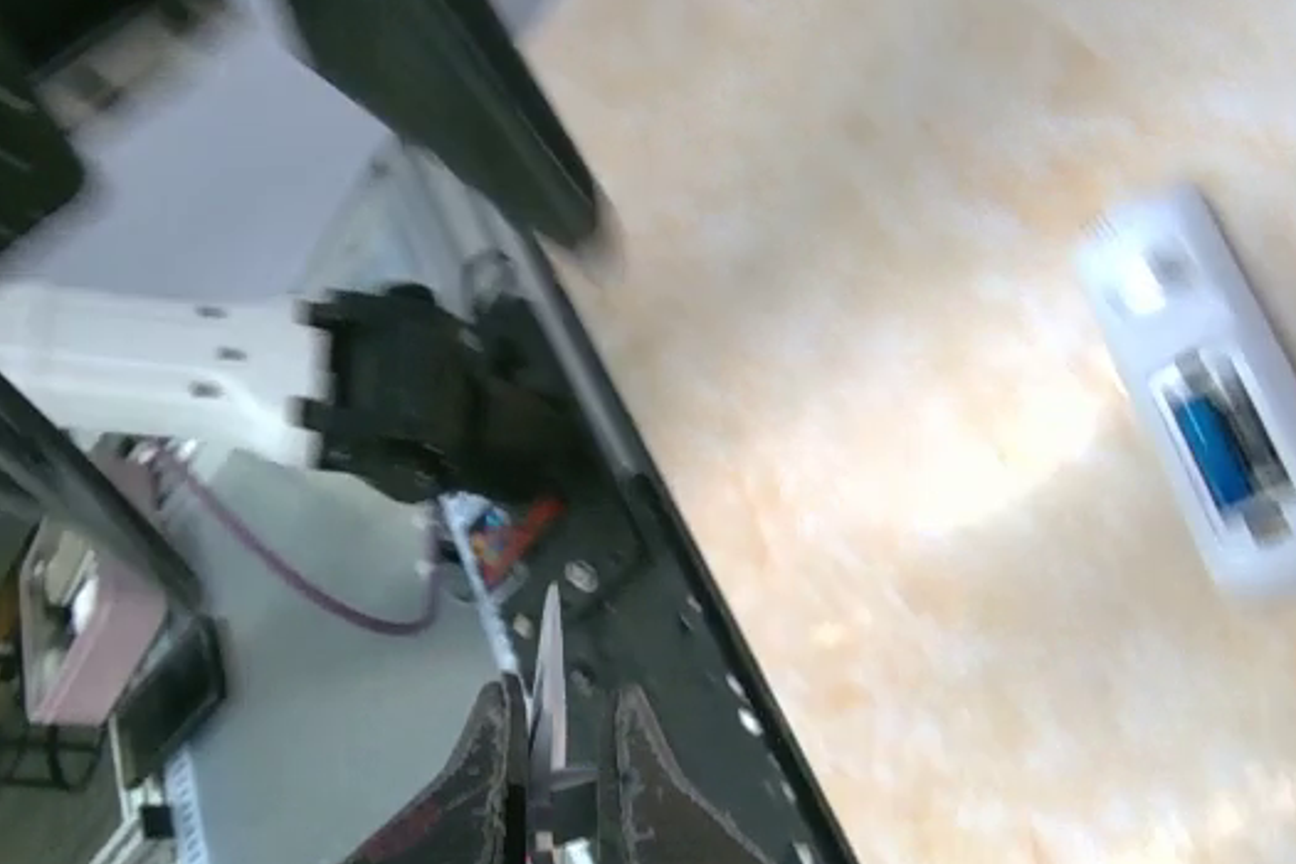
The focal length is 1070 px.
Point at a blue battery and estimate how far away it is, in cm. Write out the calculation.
Position in the image: (1200, 425)
Edges: (1188, 396), (1241, 502)
Size in the image = √((1241 − 1188)² + (502 − 396)²) = 119 px
Physical size ≈ 3.8 cm
Depth = focal length × physical size ÷ size in the image = 1070 × 3.8 ÷ 119 = 34.2 cm
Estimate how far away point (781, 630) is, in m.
0.464
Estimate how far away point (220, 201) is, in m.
0.734
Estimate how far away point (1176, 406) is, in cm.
34.6
